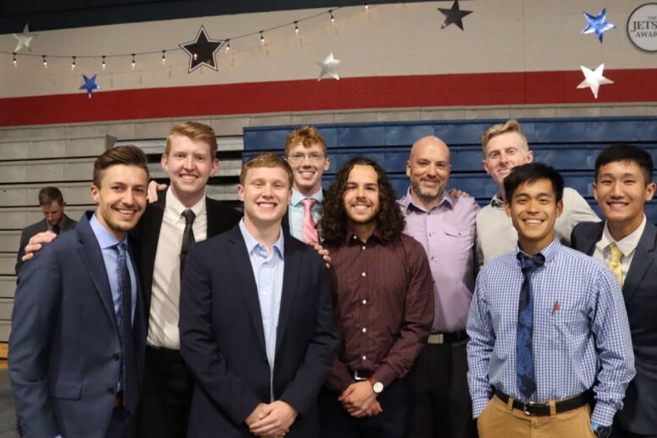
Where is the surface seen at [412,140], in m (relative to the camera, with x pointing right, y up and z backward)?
(0.96, 0.89, -5.79)

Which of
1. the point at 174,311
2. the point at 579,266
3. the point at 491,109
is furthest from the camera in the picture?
the point at 491,109

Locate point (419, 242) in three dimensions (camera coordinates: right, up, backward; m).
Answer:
(0.38, -0.10, -2.11)

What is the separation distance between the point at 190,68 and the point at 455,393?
5.60 metres

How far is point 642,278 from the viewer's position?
177 cm

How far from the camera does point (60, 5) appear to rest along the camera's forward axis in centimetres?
698

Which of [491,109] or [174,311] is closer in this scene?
[174,311]

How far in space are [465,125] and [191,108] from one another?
3438 millimetres

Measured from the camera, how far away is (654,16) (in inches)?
229

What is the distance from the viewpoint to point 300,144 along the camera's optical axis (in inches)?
96.7

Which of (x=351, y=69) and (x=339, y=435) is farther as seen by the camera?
(x=351, y=69)

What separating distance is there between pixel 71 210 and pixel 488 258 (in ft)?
19.1

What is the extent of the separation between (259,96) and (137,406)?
5.07m

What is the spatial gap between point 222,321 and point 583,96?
562 cm

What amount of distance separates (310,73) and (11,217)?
431cm

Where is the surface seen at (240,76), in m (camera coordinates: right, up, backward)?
(-1.12, 1.81, -6.51)

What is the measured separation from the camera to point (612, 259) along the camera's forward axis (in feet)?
6.15

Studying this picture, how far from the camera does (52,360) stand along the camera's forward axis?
1600mm

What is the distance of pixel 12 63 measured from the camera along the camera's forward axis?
7.03 m

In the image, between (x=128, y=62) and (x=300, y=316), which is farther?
(x=128, y=62)

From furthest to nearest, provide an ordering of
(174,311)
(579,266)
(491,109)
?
(491,109)
(174,311)
(579,266)

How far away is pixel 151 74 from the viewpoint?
264 inches

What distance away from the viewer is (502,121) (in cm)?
586
